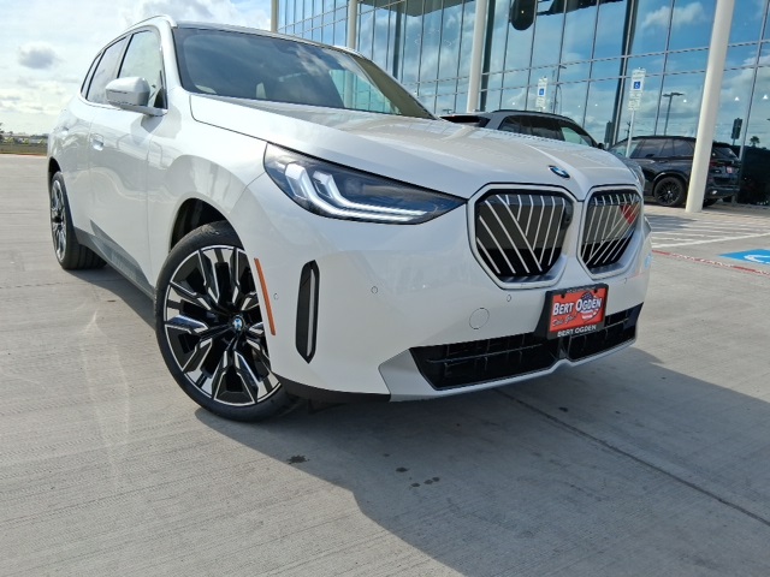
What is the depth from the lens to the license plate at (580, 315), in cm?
195.6
